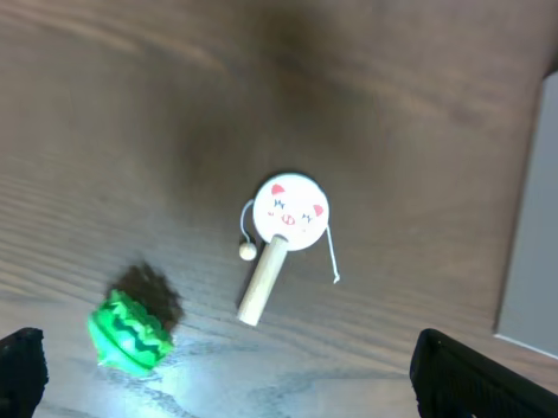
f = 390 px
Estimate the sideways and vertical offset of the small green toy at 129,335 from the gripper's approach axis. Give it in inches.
Aligning the claw with the small green toy at 129,335 in the gripper's own frame takes 2.0 inches left and 3.2 inches down.
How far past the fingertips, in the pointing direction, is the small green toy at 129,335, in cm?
Roughly 9.1 centimeters.
